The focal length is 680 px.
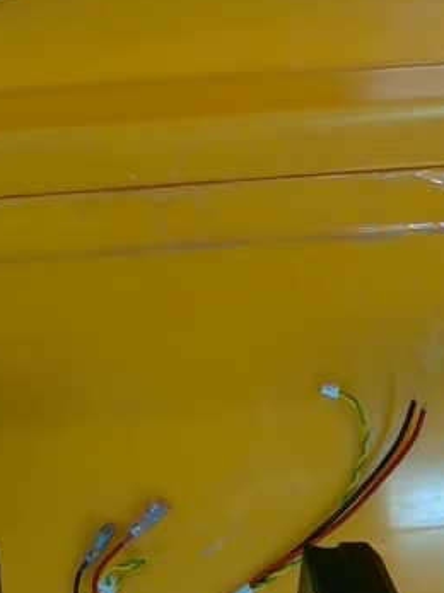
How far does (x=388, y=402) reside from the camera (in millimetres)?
257

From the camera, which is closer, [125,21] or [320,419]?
[125,21]

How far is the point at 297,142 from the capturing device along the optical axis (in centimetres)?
15.4

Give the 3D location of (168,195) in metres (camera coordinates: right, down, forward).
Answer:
(-0.013, -0.023, 0.155)

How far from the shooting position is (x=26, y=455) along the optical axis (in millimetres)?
249

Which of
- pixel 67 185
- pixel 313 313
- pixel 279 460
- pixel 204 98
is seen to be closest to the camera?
pixel 67 185

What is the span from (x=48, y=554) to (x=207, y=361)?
0.102 m

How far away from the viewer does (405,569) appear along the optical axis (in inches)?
11.30

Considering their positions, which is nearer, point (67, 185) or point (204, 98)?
point (67, 185)

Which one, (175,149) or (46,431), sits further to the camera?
(46,431)

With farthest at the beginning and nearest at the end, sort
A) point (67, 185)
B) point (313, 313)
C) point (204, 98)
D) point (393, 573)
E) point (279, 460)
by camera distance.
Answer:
point (393, 573) > point (279, 460) > point (313, 313) > point (204, 98) > point (67, 185)

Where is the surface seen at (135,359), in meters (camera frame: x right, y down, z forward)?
(-0.031, 0.022, 0.240)

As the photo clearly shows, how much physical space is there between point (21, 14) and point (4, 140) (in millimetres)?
70

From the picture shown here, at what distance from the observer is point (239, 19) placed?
0.202m

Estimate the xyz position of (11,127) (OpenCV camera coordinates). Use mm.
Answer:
(-49, -39, 150)

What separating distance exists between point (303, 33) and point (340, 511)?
0.583 feet

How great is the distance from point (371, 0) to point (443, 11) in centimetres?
2.3

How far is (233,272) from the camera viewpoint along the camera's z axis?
0.232m

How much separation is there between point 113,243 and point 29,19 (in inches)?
3.41

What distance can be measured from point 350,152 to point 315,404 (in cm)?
12.1

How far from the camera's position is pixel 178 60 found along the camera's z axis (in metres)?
0.204

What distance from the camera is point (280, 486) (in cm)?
26.6

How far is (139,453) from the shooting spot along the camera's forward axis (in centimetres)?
25.4
